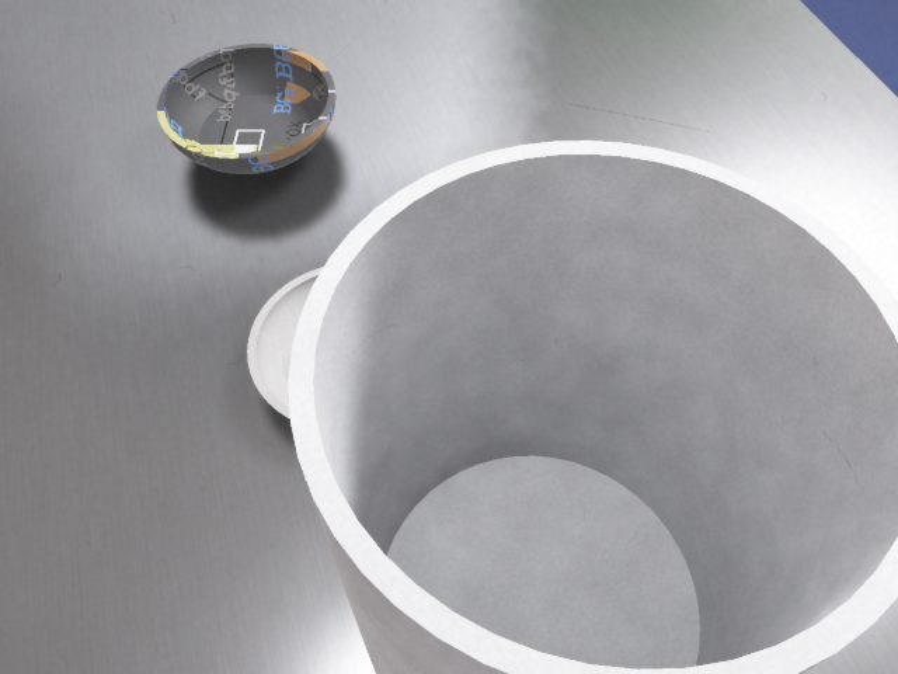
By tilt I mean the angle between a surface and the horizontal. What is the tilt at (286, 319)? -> 43 degrees
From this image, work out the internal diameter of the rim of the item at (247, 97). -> 75 mm
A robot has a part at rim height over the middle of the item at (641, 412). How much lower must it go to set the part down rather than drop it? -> 142 mm
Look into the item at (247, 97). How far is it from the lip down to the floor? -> 19 mm
